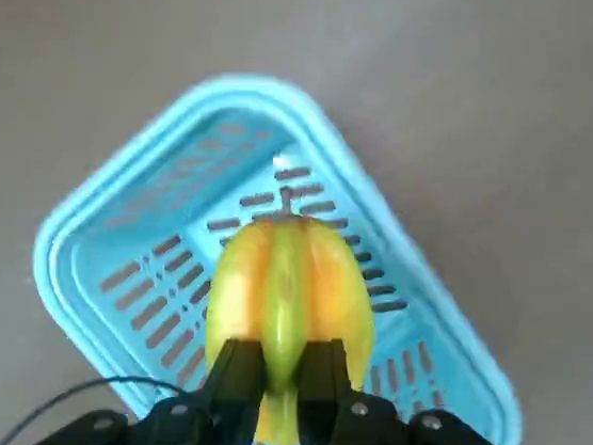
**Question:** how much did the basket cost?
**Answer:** can't tell from a photo

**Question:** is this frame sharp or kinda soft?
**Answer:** a bit soft and blurry

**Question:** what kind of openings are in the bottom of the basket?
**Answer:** rows of elongated slots

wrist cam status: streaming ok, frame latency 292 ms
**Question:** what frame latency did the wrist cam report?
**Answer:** It reported a frame latency of 292 ms.

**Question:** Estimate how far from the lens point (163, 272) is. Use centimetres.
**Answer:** It's roughly 38.6 cm from the lens.

